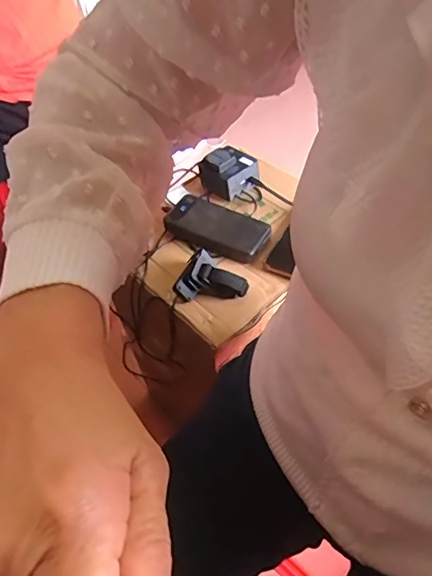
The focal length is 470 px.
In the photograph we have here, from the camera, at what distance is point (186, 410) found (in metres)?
0.776

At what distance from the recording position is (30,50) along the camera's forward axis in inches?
31.68

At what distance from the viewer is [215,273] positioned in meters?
0.642

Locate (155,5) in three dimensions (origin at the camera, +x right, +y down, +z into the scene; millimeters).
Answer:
(-33, -154, 262)

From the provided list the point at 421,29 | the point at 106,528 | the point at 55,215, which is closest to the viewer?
the point at 106,528

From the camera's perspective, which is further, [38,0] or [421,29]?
[38,0]

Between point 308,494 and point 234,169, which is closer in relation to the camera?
point 308,494

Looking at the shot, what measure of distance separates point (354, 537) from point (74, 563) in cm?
23.5

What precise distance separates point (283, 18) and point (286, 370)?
9.39 inches

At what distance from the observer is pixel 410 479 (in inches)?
11.06

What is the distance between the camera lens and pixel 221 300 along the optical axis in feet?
2.134

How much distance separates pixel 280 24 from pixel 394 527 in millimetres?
297

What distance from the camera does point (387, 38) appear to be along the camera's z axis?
190mm

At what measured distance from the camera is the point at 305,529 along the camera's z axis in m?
0.453

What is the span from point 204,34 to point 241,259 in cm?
44.6

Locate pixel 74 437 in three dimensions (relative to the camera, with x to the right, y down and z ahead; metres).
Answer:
(-0.051, 0.053, 0.169)

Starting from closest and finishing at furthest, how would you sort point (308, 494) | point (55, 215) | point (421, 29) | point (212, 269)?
point (421, 29)
point (55, 215)
point (308, 494)
point (212, 269)

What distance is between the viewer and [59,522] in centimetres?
14.2

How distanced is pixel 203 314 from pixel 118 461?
1.548 ft

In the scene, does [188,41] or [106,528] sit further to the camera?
[188,41]

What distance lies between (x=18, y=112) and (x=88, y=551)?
0.856 m

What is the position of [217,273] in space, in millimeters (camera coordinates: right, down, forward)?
(2, -19, 643)

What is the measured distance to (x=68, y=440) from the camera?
16.7 cm
